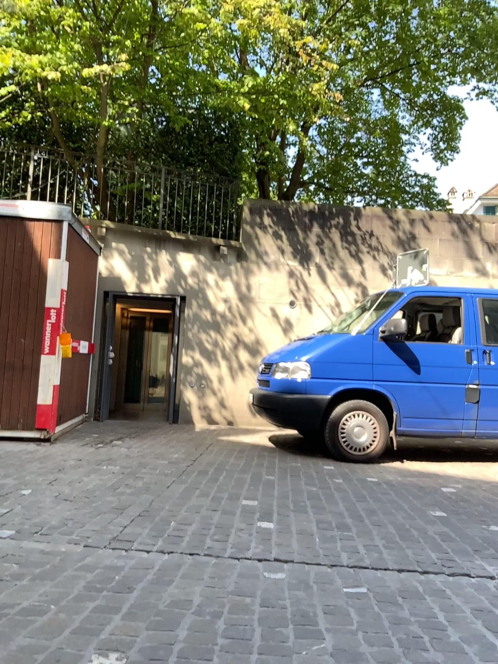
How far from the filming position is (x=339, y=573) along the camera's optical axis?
2398 mm

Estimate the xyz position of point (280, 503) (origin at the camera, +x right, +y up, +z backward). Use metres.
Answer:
(0.20, -1.13, -3.64)

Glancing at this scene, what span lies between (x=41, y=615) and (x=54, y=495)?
1.82m

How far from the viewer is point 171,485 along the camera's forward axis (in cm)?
398

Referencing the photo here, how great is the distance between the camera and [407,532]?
3170mm

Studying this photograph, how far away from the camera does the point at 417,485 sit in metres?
4.37

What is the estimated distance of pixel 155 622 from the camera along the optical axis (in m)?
1.76

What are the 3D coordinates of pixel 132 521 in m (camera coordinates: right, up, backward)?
(-0.64, -1.05, -3.05)

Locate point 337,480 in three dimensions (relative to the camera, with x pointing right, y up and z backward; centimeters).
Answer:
(69, -119, -441)

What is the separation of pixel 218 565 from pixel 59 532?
0.89 metres

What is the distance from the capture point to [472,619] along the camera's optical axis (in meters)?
1.94

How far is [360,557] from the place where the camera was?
265 centimetres

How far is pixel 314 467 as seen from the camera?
16.0 ft

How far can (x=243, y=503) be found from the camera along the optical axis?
141 inches
